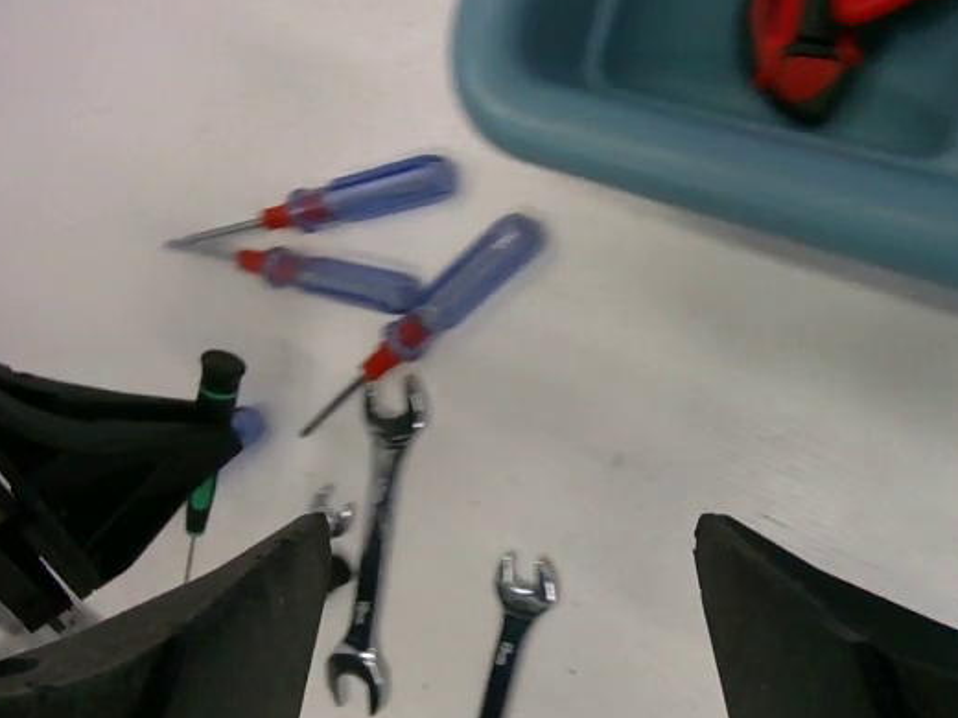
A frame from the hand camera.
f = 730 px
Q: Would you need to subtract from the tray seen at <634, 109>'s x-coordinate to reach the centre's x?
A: Yes
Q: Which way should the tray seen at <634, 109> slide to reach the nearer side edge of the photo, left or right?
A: Right
